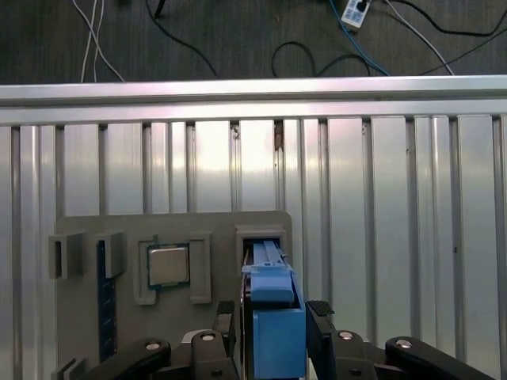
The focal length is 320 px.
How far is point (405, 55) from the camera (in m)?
1.14
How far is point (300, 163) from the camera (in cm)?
28.5
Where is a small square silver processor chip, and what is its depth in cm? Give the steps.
Position in the image: (168, 261)
Endpoints: (167, 246), (169, 285)
Span in pixels = √((169 − 167)² + (285 − 246)²) = 39 px
True span ≈ 3.3 cm
Depth = focal length × true span / span in pixels = 320 × 3.3 / 39 = 27.1 cm
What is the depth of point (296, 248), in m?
0.28
